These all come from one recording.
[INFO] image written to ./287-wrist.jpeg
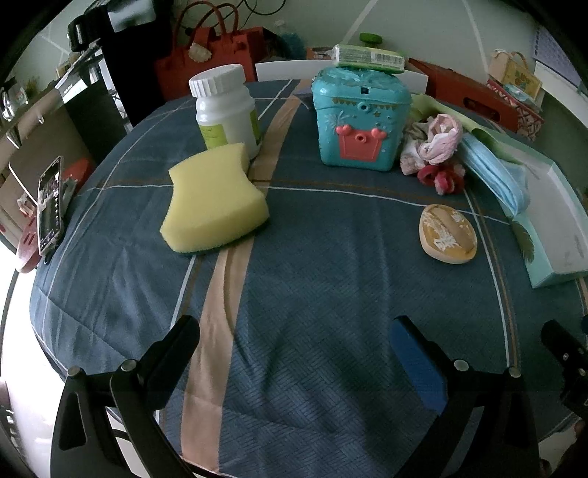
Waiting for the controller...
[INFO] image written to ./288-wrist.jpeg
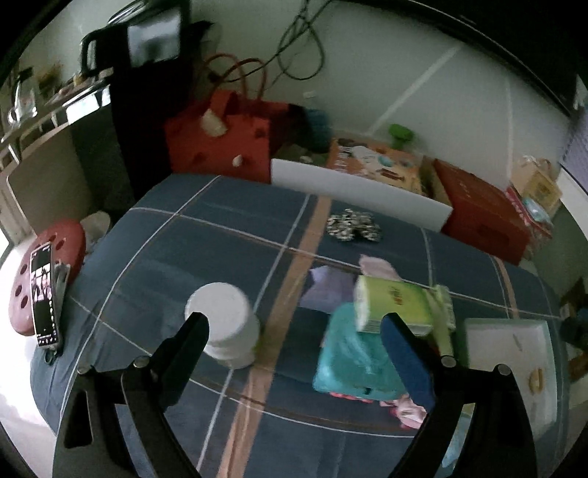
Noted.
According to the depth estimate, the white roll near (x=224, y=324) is 15.3 cm from the camera.
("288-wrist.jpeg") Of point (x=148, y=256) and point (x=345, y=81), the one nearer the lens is point (x=148, y=256).
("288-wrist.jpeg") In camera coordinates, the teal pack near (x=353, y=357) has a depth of 15.6 cm.
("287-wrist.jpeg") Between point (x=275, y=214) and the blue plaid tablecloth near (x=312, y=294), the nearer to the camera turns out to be the blue plaid tablecloth near (x=312, y=294).
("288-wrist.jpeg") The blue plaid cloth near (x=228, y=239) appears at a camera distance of 32.9 cm.
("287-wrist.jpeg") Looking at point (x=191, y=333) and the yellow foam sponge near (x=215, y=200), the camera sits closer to point (x=191, y=333).
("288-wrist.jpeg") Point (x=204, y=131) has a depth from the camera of 43.9 cm.
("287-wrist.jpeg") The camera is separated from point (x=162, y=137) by 26.6 cm.
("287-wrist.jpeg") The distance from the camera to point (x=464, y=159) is 13.8 cm.
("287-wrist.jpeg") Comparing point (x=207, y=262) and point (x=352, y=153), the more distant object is point (x=352, y=153).
